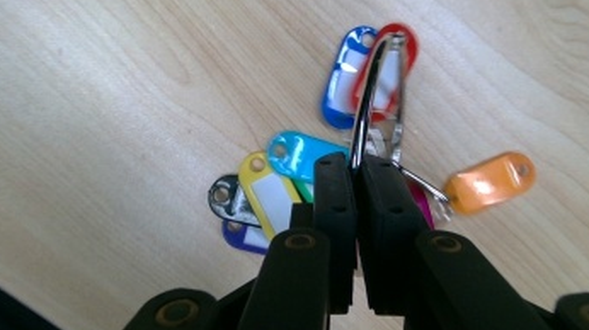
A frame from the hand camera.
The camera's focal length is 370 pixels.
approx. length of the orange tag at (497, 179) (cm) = 4.7
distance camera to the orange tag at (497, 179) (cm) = 19.2
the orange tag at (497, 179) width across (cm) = 2.3
